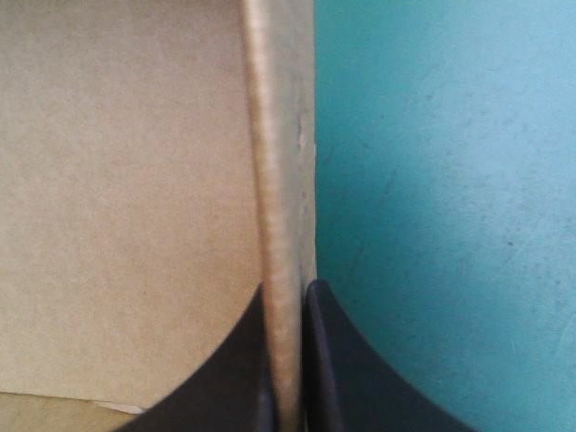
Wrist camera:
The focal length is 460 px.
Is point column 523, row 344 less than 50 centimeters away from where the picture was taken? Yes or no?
Yes.

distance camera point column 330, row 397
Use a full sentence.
Point column 330, row 397 is at a depth of 7.2 centimeters.

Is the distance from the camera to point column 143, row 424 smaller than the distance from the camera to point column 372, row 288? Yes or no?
Yes.

